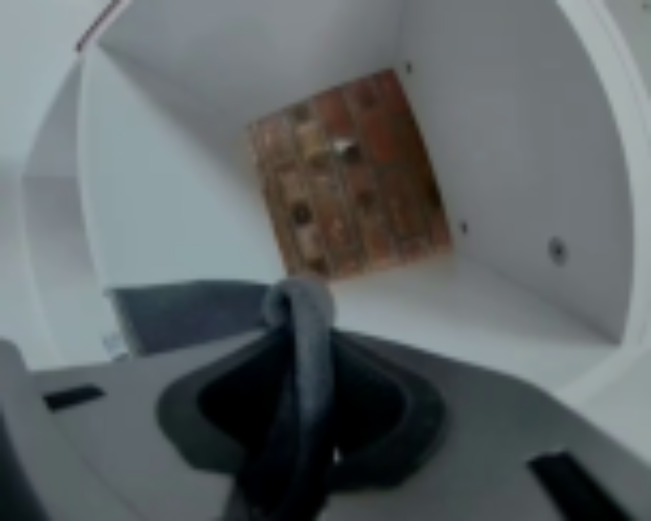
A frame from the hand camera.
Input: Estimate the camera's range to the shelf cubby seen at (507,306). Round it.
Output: 12 cm.
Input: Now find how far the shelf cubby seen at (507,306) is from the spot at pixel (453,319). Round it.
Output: 4 cm.
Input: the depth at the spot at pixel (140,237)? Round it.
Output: 12 cm.
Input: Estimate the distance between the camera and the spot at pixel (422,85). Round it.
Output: 17 cm.
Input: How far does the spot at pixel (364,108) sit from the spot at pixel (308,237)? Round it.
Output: 24 cm.
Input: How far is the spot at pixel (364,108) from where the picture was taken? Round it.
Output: 30 cm.
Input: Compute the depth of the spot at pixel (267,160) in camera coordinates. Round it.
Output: 36 cm.
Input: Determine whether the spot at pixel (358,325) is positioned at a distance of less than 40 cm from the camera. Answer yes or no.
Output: Yes.
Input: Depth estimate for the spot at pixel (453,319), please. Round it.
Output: 14 cm.
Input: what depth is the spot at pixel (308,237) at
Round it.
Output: 39 cm.
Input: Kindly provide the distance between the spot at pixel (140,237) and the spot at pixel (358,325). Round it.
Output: 17 cm.
